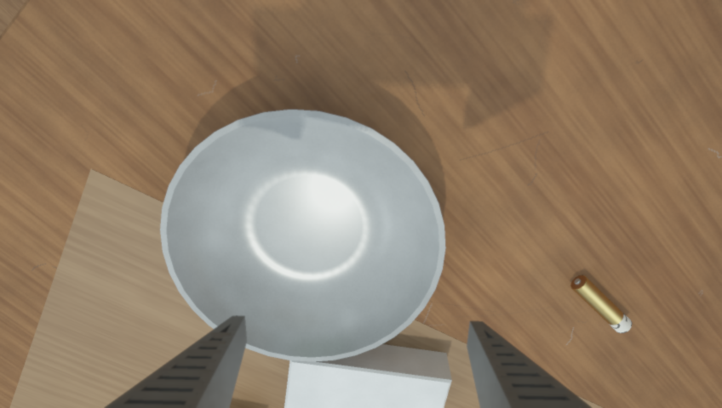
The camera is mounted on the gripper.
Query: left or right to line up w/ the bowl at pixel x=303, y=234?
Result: left
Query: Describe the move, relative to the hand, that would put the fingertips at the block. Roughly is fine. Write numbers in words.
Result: right: one centimetre; down: ten centimetres; forward: nine centimetres
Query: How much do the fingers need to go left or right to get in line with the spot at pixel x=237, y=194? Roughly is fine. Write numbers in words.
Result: left: seven centimetres
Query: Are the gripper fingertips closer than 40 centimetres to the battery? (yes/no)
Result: yes
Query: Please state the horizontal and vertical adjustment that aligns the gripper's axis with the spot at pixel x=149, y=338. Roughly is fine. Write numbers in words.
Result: left: thirteen centimetres; down: nine centimetres
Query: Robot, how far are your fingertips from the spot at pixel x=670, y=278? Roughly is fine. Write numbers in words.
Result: twenty-two centimetres
